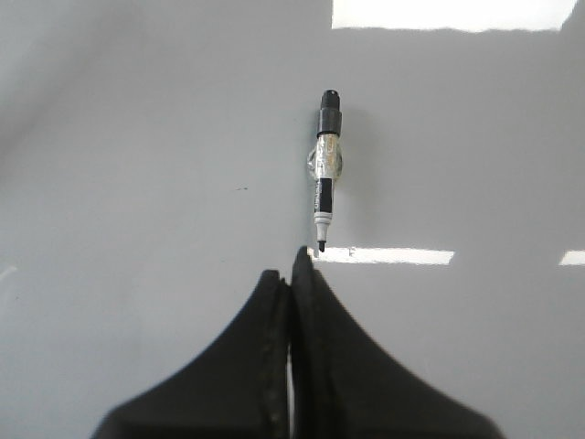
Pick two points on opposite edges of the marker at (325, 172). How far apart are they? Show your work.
Real size ≈ 12.7 cm
Edge pixels: (325, 91), (325, 241)
Apparent size = 241 − 91 = 150 px
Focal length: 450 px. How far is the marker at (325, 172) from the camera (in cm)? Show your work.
Distance = focal length × real size ÷ apparent size = 450 × 12.7 ÷ 150 = 38.1 cm
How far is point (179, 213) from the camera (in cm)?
37.2
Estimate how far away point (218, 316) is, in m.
0.357
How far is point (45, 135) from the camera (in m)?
0.380
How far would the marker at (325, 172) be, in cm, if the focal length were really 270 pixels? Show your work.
Distance = focal length × real size ÷ apparent size = 270 × 12.7 ÷ 150 = 22.9 cm
